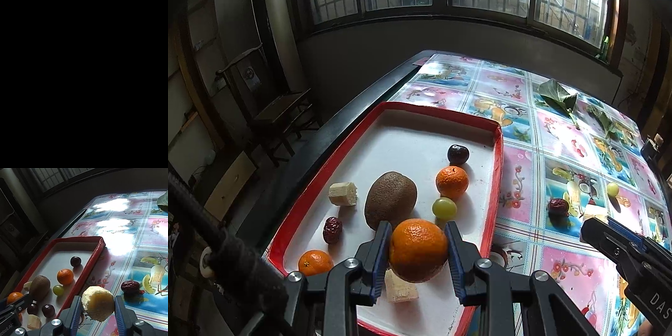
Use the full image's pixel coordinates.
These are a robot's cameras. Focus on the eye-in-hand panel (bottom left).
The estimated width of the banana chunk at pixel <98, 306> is 3.4 cm.
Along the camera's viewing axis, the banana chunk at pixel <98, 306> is 10.5 cm out.
